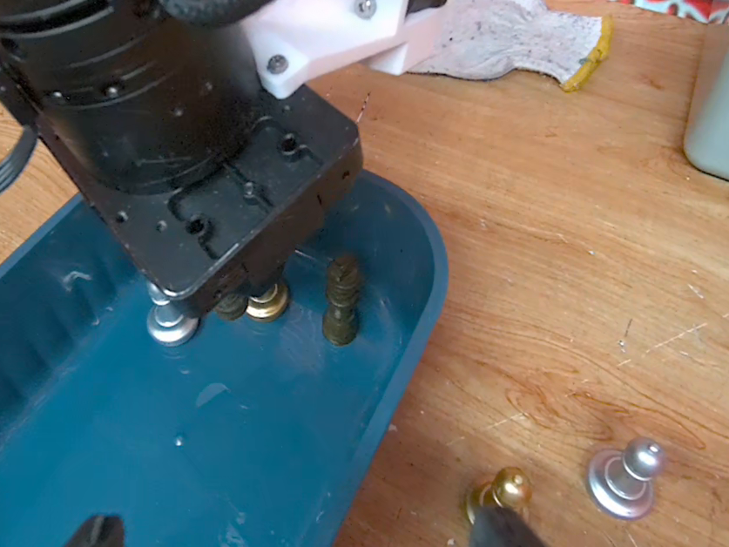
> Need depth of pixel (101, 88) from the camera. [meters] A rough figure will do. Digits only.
0.12
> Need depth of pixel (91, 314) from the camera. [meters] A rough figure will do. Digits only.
0.28
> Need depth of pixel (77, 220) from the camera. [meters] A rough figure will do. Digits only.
0.26
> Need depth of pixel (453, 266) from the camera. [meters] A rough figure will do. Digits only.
0.33
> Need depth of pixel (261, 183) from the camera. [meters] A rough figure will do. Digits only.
0.15
